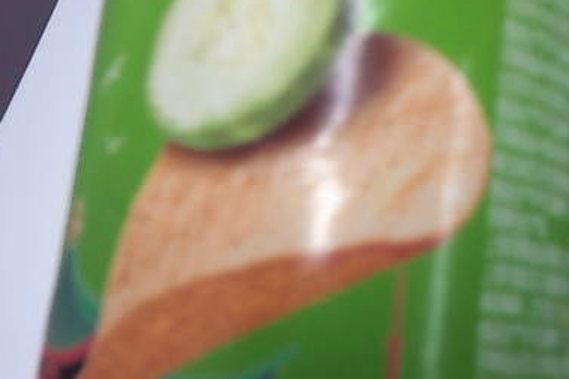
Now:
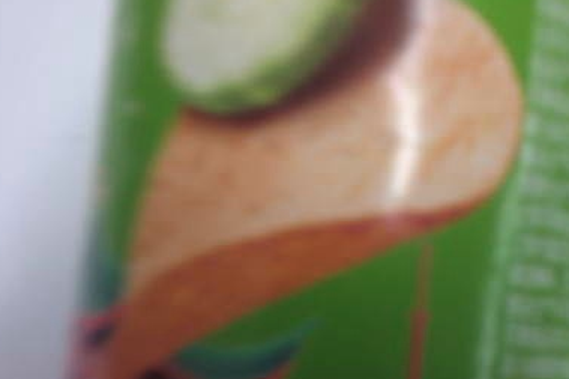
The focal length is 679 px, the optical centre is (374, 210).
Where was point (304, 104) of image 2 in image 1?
moved
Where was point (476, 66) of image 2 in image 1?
moved
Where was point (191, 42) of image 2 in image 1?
moved
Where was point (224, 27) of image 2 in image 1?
moved
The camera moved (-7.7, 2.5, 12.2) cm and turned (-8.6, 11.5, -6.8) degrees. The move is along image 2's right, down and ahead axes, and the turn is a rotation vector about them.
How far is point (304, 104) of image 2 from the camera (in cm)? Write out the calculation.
In image 1: it moved, so can't triangulate
Depth by eye ≈ 6.2 cm
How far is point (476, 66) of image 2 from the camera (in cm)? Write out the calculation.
In image 1: it moved, so can't triangulate
Depth by eye ≈ 6.4 cm
